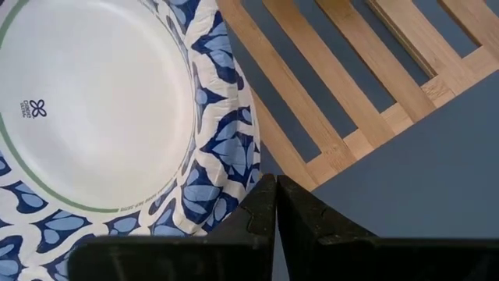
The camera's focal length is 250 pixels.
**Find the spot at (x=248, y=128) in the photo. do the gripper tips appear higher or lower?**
lower

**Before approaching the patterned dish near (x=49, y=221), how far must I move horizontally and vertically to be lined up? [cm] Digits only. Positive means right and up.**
(-11.6, -2.8)

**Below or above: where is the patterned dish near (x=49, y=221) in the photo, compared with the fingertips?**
below

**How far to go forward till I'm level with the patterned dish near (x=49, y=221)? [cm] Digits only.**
0.9

